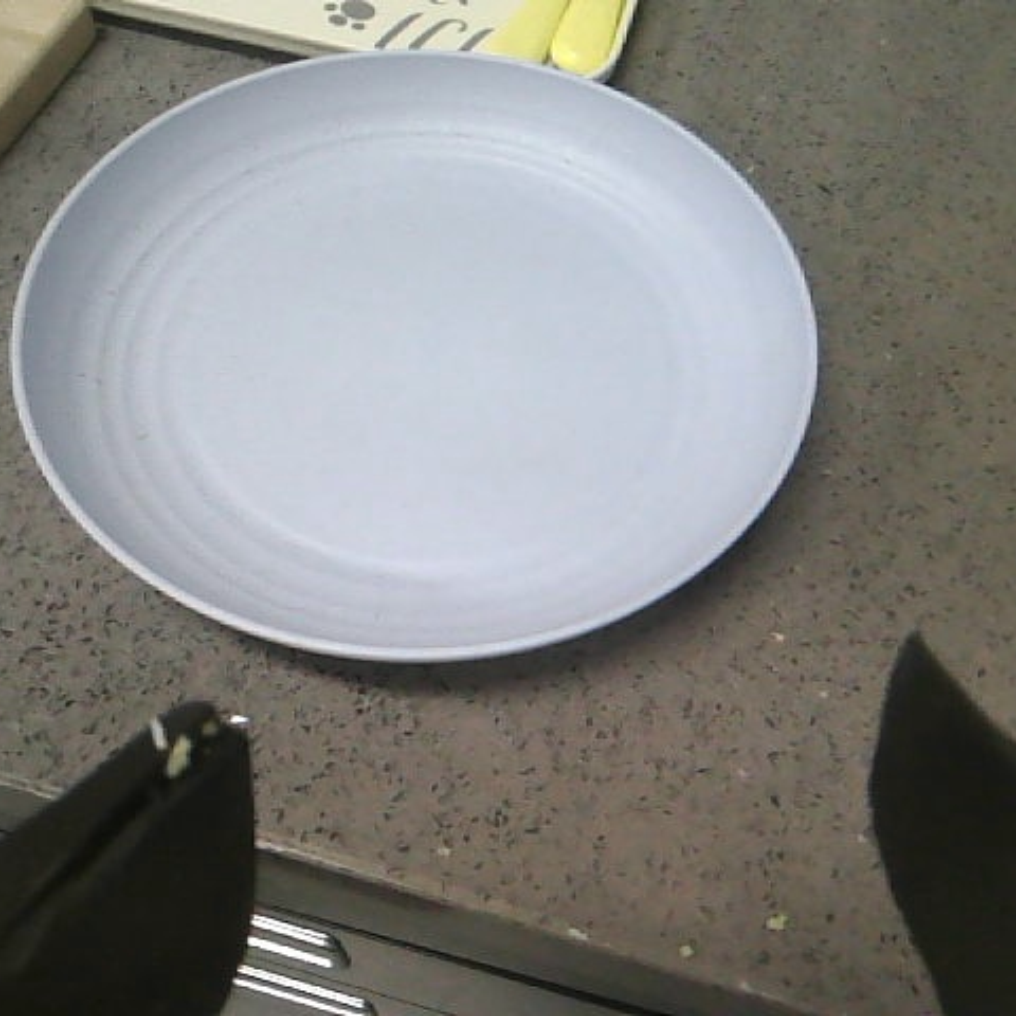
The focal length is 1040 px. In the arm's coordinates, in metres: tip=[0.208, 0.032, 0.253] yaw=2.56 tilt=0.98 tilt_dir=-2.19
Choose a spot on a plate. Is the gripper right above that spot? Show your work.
Plate: pixel (411, 354)
Where the gripper would land: (524, 999)
Gap right in the image ~ -0.036 m
Gap up in the image ~ 0.180 m
Image right, in the arm's axes = (cos(yaw), sin(yaw)) = (cos(2.56), sin(2.56)) = (-0.836, 0.549)
Image up, in the arm's axes = (-sin(yaw), cos(yaw)) = (-0.549, -0.836)
Move = gap right * image right + gap up * image up = -0.036 * (-0.836, 0.549) + 0.180 * (-0.549, -0.836) = (-0.069, -0.170) m
Target = tip + move = (0.208, 0.032) + (-0.069, -0.170) = (0.139, -0.138) m
Length of the move = sqrt((-0.069)**2 + (-0.170)**2) = 0.183 m
Lined up (within 0.02 m)? 0.183 >= 0.02, so no
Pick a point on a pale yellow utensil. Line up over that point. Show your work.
Pale yellow utensil: pixel (525, 37)
Where the gripper would land: (524, 999)
Gap right in the image ~ 0.000 m
Gap up in the image ~ 0.337 m
Image right, in the arm's axes = (cos(yaw), sin(yaw)) = (cos(2.56), sin(2.56)) = (-0.836, 0.549)
Image up, in the arm's axes = (-sin(yaw), cos(yaw)) = (-0.549, -0.836)
Move = gap right * image right + gap up * image up = 0.000 * (-0.836, 0.549) + 0.337 * (-0.549, -0.836) = (-0.185, -0.282) m
Target = tip + move = (0.208, 0.032) + (-0.185, -0.282) = (0.023, -0.250) m
Length of the move = sqrt((-0.185)**2 + (-0.282)**2) = 0.337 m
Lined up before the move (within 0.02 m)? 0.337 >= 0.02, so no
